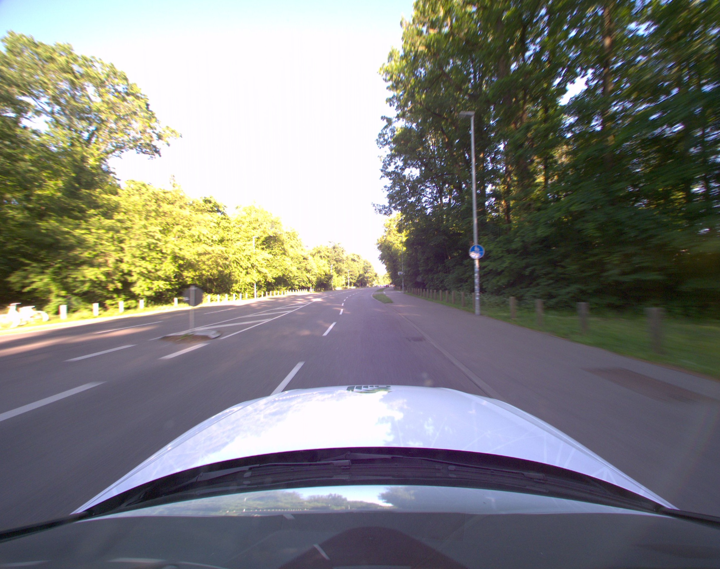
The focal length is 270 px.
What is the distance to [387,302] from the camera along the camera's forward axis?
21.8 meters

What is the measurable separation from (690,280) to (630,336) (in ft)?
14.1

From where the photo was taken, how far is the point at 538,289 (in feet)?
35.3

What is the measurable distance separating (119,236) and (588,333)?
29512 mm

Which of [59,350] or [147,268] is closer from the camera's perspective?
[59,350]

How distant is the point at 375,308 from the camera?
1693cm

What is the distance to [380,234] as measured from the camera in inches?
2860

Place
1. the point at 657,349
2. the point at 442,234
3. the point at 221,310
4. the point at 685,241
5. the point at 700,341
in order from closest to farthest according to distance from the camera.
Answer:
the point at 657,349
the point at 700,341
the point at 685,241
the point at 221,310
the point at 442,234

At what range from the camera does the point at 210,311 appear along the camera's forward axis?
16.8m

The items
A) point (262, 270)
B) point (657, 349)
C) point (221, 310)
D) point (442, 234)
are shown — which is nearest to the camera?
point (657, 349)

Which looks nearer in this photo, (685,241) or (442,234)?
(685,241)

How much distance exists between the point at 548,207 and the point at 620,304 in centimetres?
565

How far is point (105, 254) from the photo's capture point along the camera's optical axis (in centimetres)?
1813

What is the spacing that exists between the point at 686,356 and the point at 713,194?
7.32 meters

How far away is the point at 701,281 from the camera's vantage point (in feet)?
24.2

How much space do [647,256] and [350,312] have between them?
11.7m

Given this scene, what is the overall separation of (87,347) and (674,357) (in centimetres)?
1265

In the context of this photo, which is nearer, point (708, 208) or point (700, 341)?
point (700, 341)

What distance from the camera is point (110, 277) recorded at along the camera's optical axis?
1765cm

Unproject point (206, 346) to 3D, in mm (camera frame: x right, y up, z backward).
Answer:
(-4130, -1629, -7009)

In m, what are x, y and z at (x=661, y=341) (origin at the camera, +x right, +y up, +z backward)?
(6.19, -1.20, -5.62)

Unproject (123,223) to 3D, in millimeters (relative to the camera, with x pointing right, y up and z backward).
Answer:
(-17916, 4336, -20004)

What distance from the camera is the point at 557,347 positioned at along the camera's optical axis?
5.71 metres
